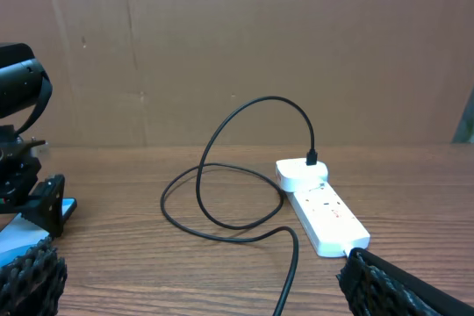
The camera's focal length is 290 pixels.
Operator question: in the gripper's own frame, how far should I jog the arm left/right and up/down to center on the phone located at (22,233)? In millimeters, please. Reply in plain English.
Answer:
To center the phone located at (22,233) on the tool axis, the gripper moves 247 millimeters to the left and 177 millimeters down.
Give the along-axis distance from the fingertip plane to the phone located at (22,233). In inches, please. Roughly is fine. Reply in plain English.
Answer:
The gripper's remaining advance to be level with the phone located at (22,233) is 9 inches.
